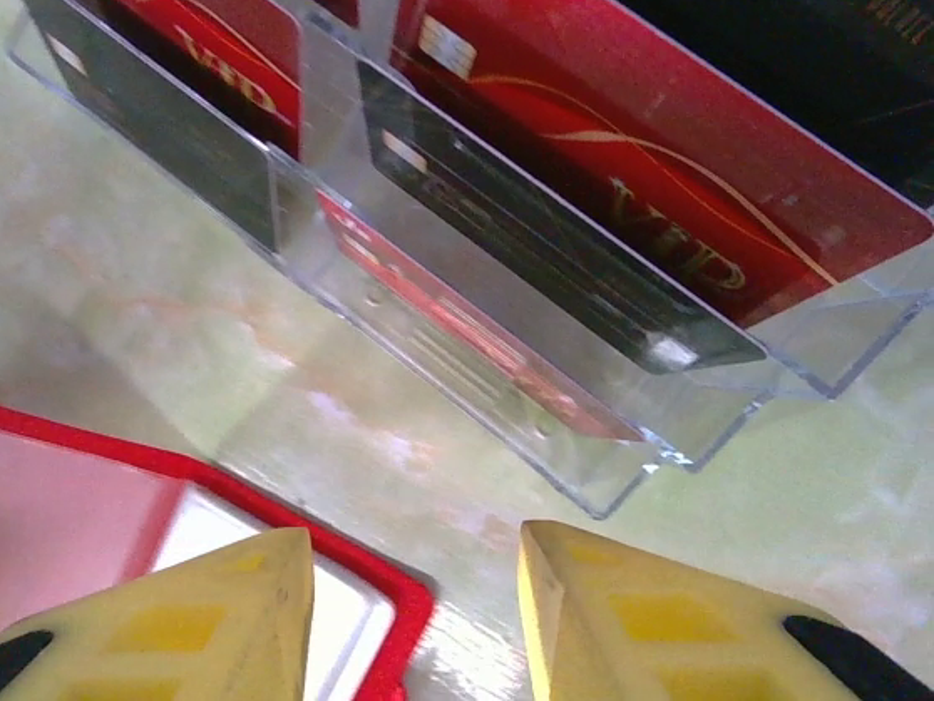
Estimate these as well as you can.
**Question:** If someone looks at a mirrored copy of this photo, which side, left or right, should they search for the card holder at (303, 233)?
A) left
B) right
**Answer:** B

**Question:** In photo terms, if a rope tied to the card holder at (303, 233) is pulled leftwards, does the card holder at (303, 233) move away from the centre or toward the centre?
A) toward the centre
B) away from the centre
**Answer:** B

